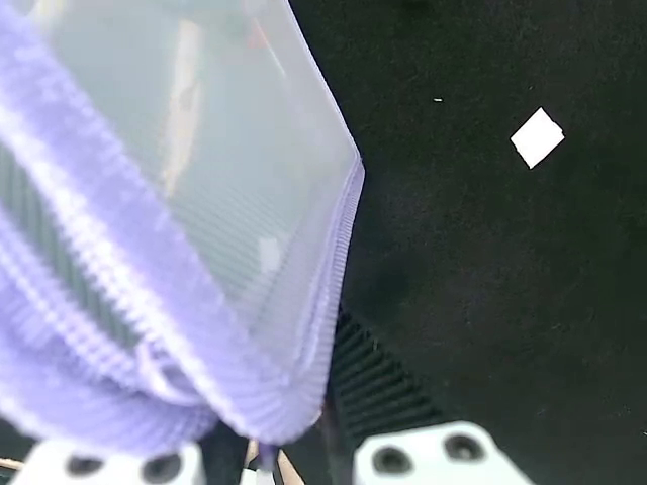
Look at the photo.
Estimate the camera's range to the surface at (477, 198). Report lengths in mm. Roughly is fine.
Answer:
256mm
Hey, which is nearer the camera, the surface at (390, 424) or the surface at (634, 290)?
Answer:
The surface at (390, 424)
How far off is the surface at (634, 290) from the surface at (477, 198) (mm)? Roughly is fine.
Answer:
111mm
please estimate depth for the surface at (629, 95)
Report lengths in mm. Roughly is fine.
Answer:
246mm
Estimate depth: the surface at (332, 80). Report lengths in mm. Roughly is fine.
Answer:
240mm
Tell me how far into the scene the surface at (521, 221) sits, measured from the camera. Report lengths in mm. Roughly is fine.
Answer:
260mm
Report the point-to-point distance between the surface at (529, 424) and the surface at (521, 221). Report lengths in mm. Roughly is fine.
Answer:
130mm
